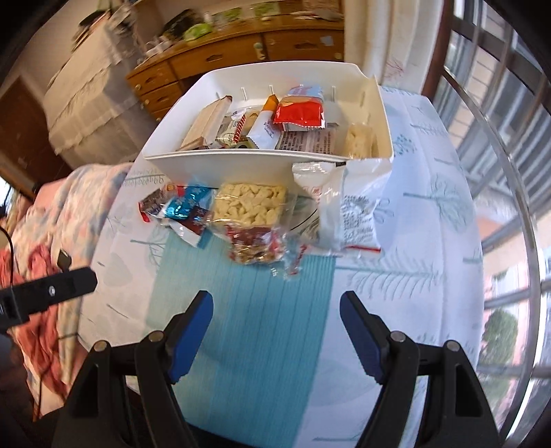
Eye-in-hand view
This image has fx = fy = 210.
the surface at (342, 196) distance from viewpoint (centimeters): 16.4
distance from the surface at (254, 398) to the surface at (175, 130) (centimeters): 39.3
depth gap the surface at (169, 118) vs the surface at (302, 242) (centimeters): 5.0
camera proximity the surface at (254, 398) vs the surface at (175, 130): surface at (254, 398)
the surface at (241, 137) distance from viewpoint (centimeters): 25.7
